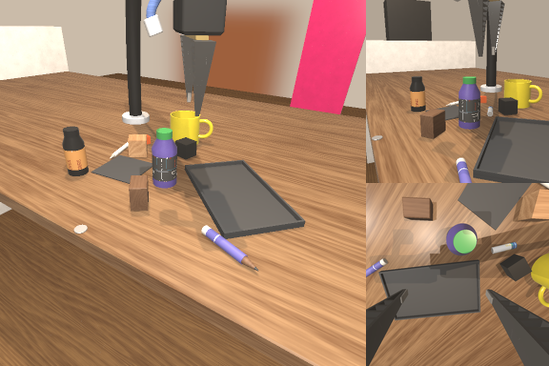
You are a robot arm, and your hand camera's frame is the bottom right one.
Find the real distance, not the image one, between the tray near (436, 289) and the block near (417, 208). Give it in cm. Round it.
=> Around 18 cm, point to point.
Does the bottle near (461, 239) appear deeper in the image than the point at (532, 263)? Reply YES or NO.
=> NO
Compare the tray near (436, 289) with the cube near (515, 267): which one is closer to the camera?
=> the cube
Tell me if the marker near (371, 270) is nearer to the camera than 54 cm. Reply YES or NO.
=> YES
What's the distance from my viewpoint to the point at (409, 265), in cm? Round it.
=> The depth is 27 cm.
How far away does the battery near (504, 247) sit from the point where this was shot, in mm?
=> 259 mm from the camera.
